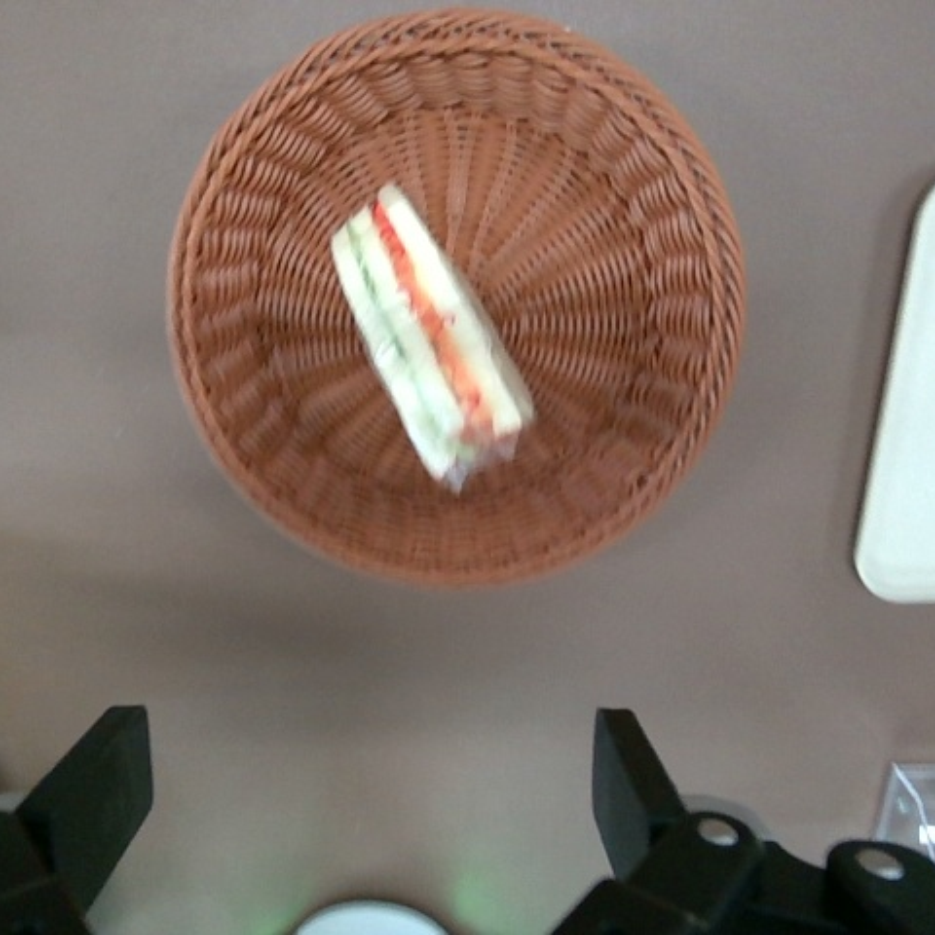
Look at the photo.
The photo places the basket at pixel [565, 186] at a depth of 394 mm.
In this image, the basket sits on the gripper's right.
In the gripper frame, the vertical correction needed to align with the basket is 164 mm up.
